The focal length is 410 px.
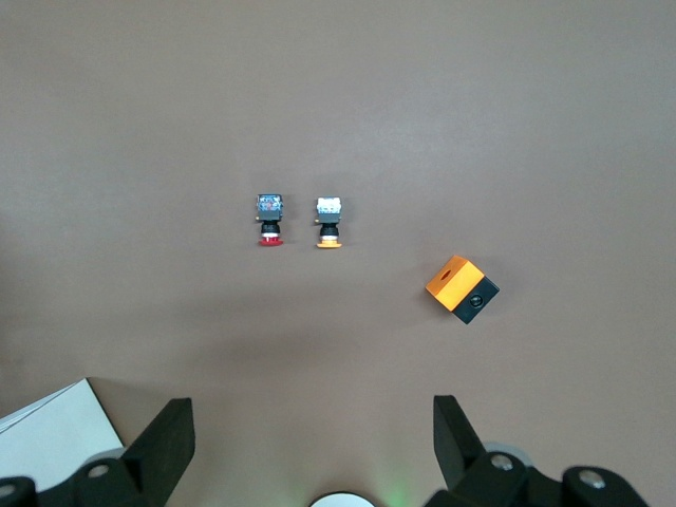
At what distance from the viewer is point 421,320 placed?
2.207 feet

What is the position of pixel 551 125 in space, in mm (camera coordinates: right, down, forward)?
(329, -203, 632)

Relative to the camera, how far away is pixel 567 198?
646 millimetres

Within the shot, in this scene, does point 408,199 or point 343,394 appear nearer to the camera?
point 408,199

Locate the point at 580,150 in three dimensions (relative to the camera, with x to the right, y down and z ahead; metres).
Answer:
(0.377, -0.164, 0.636)

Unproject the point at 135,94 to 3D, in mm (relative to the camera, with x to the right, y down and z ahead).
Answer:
(-317, -249, 628)

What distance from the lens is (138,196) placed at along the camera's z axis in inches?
25.52

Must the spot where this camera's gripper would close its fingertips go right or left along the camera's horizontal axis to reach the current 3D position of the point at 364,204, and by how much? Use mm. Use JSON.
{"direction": "right", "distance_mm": 49}

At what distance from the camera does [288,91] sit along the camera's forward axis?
627 millimetres

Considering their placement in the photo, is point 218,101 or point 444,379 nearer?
point 218,101

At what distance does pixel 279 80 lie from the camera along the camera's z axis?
2.049 ft

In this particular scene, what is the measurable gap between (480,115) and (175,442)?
0.630m

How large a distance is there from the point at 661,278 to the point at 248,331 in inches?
26.89

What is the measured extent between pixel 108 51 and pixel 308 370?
0.592 meters

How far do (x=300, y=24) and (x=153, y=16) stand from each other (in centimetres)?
22.3

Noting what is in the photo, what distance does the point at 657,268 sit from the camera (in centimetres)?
66.0

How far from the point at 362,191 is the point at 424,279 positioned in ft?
0.566

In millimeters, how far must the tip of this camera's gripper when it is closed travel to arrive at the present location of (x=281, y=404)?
569

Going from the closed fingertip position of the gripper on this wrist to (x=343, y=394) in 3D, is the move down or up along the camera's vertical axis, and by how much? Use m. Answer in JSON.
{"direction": "down", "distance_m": 0.176}

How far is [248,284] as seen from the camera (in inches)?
26.21

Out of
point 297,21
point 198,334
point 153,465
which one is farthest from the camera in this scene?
point 198,334

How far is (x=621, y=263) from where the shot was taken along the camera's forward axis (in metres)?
0.659

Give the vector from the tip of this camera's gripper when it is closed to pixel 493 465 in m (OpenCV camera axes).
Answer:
(0.050, -0.006, -0.060)

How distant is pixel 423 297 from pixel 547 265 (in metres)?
0.209

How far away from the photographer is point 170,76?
62.4 cm

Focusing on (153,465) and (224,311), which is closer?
(153,465)

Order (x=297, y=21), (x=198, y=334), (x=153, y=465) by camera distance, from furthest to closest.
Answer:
1. (x=198, y=334)
2. (x=297, y=21)
3. (x=153, y=465)
